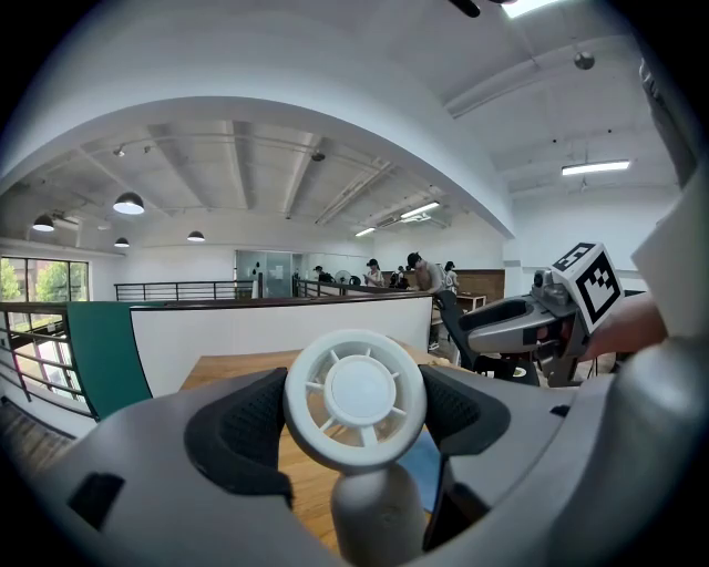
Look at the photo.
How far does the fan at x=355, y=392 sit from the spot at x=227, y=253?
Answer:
My estimate is 6.51 m.
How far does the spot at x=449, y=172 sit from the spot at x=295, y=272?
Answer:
My estimate is 5.51 m.
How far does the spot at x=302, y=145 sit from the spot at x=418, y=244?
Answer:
My estimate is 4.37 m.
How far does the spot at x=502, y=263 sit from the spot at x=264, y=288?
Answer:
My estimate is 7.16 m.
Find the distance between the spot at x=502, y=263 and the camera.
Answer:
Estimated at 3.29 m.
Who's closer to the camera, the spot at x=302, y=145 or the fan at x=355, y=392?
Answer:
Pretty sure it's the fan at x=355, y=392.
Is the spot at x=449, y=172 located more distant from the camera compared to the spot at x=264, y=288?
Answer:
no
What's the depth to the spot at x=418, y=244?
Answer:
Roughly 5.27 m from the viewpoint.
